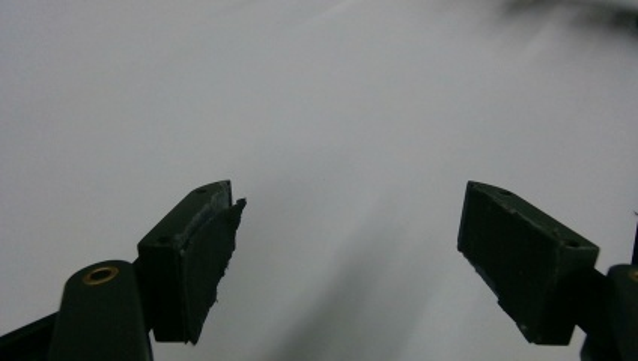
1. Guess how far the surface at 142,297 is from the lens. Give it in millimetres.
62mm
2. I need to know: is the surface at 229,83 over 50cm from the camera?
no
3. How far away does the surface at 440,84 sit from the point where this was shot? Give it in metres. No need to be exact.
0.26m
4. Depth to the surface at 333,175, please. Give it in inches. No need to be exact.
8in
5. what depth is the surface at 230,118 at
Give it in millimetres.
219mm
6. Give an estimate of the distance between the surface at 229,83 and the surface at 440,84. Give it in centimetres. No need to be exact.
16cm
